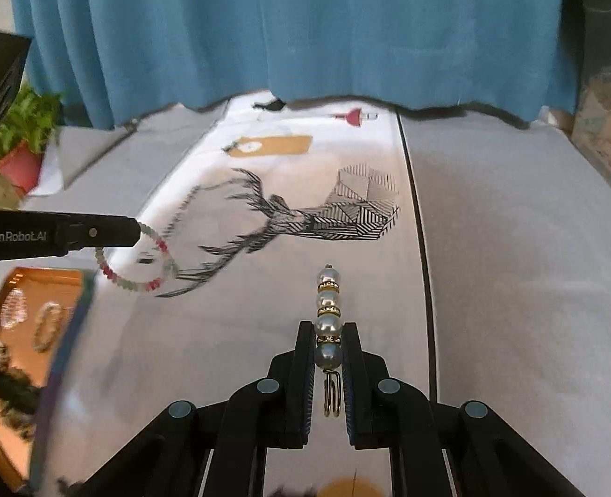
(1) What depth would a depth sensor at the camera report for point (347, 37)?
Solution: From where the picture was taken, point (347, 37) is about 34.5 cm away.
(2) What depth would a depth sensor at the camera report for point (220, 131)?
Solution: From where the picture was taken, point (220, 131) is about 44.7 cm away.
(3) What depth would a depth sensor at the camera report for point (256, 32)?
Solution: From where the picture was taken, point (256, 32) is about 41.2 cm away.
(4) What depth would a depth sensor at the camera report for point (179, 219)?
Solution: From where the picture was taken, point (179, 219) is about 29.2 cm away.
(5) What depth would a depth sensor at the camera report for point (302, 68)?
Solution: From where the picture was taken, point (302, 68) is about 39.0 cm away.
(6) What depth would a depth sensor at the camera report for point (342, 280)?
Solution: From where the picture was taken, point (342, 280) is about 21.2 cm away.
(7) Is distance camera to point (422, 37) smaller than 10 cm?
Solution: No
